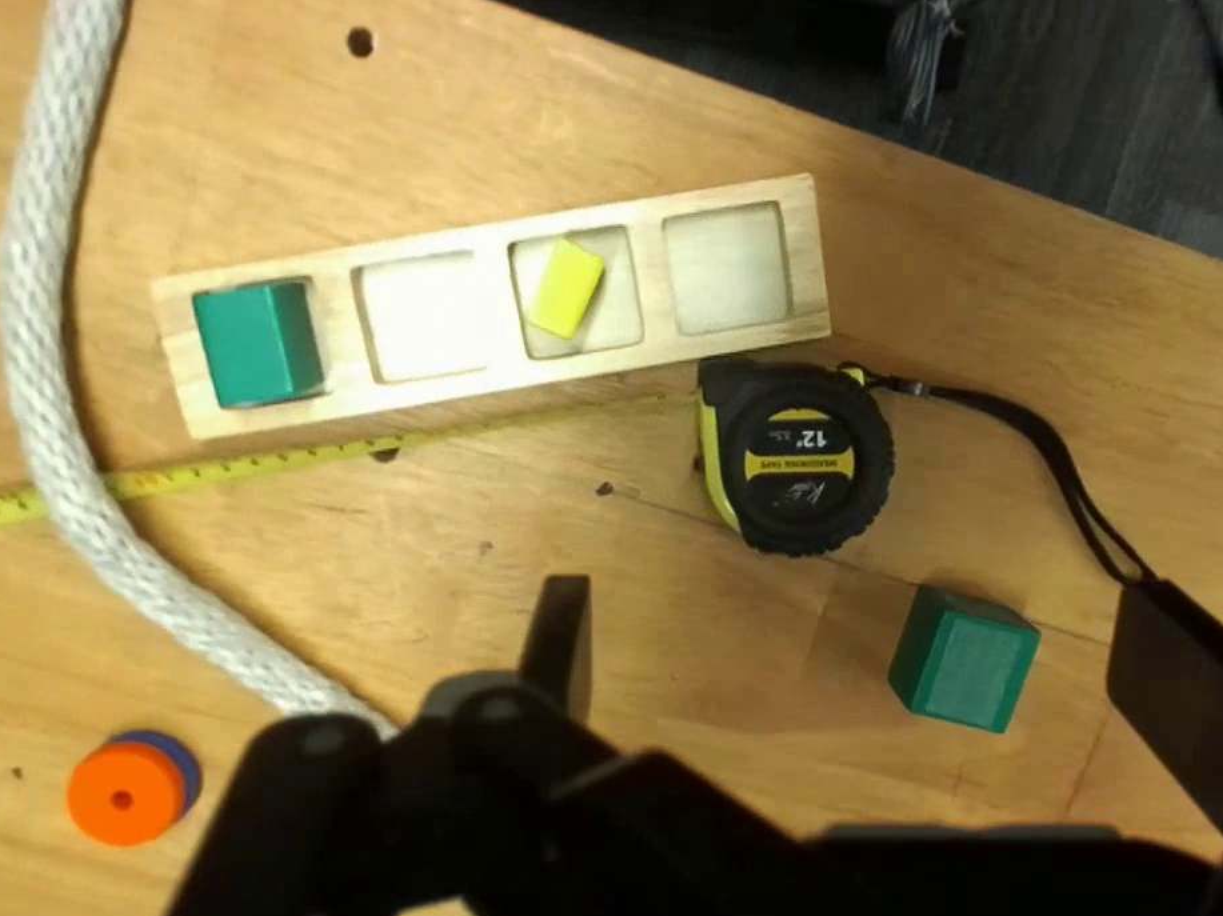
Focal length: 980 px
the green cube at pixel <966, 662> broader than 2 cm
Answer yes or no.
yes

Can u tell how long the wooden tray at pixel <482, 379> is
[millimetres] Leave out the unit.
211

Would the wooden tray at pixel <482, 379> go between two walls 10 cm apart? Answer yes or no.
yes

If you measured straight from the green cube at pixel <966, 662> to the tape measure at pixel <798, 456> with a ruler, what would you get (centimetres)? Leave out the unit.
9.5

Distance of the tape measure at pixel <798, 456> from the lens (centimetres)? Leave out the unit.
30.4

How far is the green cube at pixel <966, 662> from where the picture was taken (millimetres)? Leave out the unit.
330

